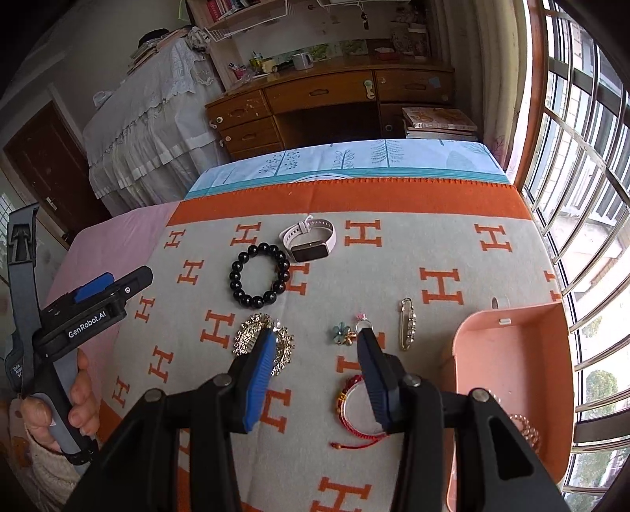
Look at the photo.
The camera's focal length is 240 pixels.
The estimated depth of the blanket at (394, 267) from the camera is 25.9cm.
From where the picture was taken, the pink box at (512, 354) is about 16.7cm away.
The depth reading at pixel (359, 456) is 16.3cm.
